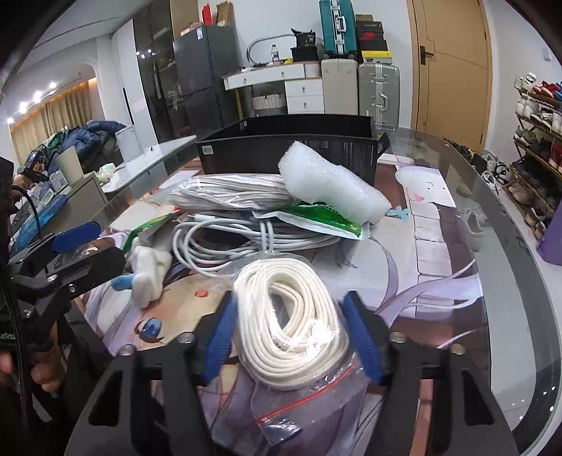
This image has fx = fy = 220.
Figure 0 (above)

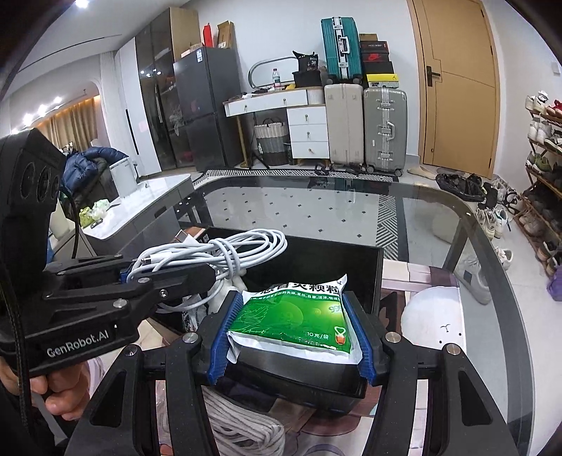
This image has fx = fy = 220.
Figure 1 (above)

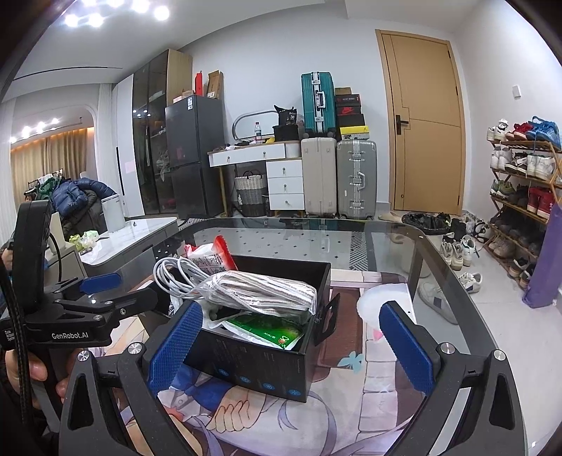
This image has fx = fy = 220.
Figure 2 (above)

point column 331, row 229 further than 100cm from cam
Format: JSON {"answer": false}
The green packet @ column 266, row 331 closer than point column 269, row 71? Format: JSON {"answer": true}
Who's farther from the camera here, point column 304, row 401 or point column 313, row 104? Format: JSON {"answer": "point column 313, row 104"}
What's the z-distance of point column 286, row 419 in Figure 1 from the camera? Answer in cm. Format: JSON {"answer_cm": 12.7}
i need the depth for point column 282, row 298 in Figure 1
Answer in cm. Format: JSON {"answer_cm": 11.8}
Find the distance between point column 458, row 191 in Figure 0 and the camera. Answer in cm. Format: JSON {"answer_cm": 23.2}
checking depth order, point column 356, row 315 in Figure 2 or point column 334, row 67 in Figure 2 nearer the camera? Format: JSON {"answer": "point column 356, row 315 in Figure 2"}
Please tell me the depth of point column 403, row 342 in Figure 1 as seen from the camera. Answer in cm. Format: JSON {"answer_cm": 7.1}
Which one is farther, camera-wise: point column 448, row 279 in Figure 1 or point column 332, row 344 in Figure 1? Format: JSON {"answer": "point column 448, row 279 in Figure 1"}
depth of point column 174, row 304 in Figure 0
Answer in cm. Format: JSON {"answer_cm": 13.9}
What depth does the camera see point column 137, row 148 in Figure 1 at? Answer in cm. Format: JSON {"answer_cm": 250.5}
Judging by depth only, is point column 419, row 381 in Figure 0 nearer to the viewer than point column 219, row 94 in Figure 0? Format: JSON {"answer": true}
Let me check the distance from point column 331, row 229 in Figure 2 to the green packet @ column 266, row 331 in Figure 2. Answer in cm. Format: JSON {"answer_cm": 47.2}
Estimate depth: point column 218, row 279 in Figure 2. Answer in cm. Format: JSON {"answer_cm": 16.0}
